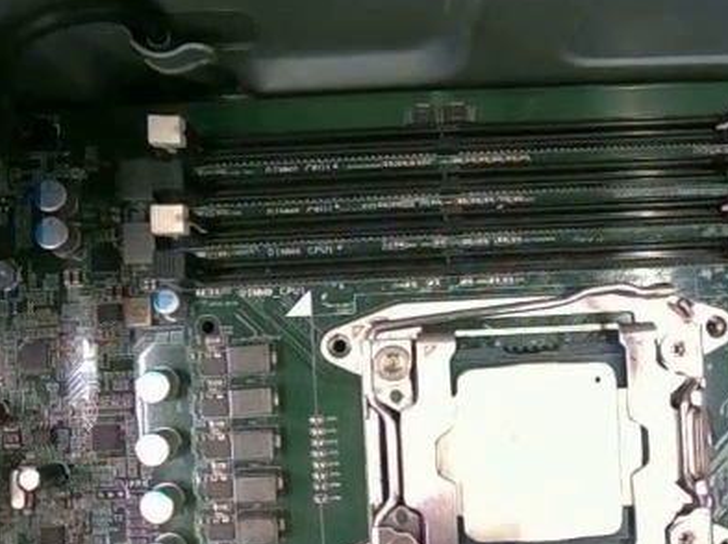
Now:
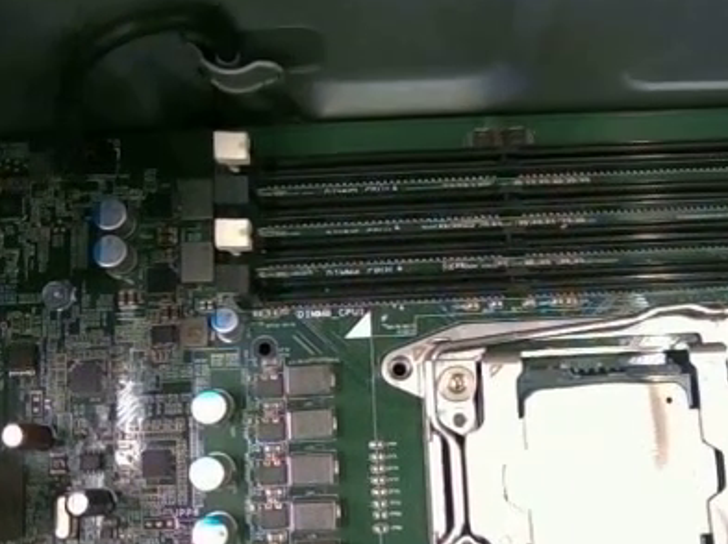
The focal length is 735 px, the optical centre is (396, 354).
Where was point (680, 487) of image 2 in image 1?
[606, 461]
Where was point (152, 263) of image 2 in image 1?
[96, 242]
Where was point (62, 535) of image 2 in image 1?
[18, 506]
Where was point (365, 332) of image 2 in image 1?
[306, 310]
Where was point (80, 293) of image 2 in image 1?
[26, 272]
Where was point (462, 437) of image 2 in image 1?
[397, 413]
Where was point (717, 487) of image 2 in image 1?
[641, 462]
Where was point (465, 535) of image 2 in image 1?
[400, 506]
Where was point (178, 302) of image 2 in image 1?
[123, 281]
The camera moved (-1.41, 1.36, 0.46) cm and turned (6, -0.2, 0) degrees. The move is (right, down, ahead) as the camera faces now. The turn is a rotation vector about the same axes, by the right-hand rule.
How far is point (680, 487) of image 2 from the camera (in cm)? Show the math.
Same point in image 1: (606, 461)
Lens distortion: small
Corrected for the turn = (606, 461) rotated by (-6, 0.2, 0) degrees = (613, 541)
Shift in x = 613 - 680 = -67 px
Pixels from centre = 613 - 396 = 217 px
Depth = (focal length * move right - pixels from centre * move ahead) / shift = (735 * (-1.41) - 217 * 0.46) / (-67) = (-1036.35 - 99.82) / (-67) = -1136.17 / (-67) = 17.0 cm
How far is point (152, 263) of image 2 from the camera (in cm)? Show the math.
Same point in image 1: (96, 242)
Lens distortion: small
Corrected for the turn = (96, 242) rotated by (-6, 0.2, 0) degrees = (102, 320)
Shift in y = 320 - 263 = 57 px
Pixels from centre = 320 - 354 = -34 px
Depth = (focal length * move down - pixels from centre * move ahead) / shift = (735 * 1.36 - (-34) * 0.46) / 57 = (999.6 - (-15.64)) / 57 = 1015.24 / 57 = 17.8 cm
